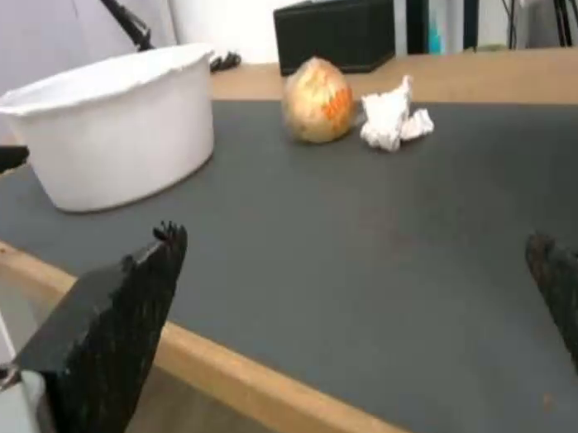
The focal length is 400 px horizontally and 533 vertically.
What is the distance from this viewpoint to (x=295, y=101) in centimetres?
46.2

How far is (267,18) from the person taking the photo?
96.5cm

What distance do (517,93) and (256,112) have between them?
365 mm

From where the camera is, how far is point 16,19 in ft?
3.615

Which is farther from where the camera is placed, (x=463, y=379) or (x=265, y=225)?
(x=265, y=225)

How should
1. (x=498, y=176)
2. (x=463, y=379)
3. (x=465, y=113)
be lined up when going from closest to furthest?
(x=463, y=379) → (x=498, y=176) → (x=465, y=113)

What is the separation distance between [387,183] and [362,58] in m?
0.379

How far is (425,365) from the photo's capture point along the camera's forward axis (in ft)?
0.681

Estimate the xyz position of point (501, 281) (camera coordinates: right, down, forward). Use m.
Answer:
(0.134, 0.030, 0.241)

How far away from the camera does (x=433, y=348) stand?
0.705ft

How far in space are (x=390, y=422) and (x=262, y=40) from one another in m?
0.904

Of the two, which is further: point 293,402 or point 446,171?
point 446,171

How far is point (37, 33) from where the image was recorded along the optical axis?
1150 mm

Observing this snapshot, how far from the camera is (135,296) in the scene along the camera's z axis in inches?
3.83

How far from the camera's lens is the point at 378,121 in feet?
1.370

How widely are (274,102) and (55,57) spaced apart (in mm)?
851

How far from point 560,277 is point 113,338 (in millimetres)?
110

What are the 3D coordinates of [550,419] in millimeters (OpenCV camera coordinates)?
(115, 67, 164)

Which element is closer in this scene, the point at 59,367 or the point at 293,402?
the point at 59,367

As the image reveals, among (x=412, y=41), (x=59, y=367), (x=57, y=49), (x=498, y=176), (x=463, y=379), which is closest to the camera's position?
(x=59, y=367)

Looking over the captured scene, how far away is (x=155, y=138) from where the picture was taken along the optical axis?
419 millimetres

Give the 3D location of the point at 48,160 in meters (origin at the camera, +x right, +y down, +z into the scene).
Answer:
(-0.238, -0.041, 0.421)

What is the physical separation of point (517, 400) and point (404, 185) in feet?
0.698
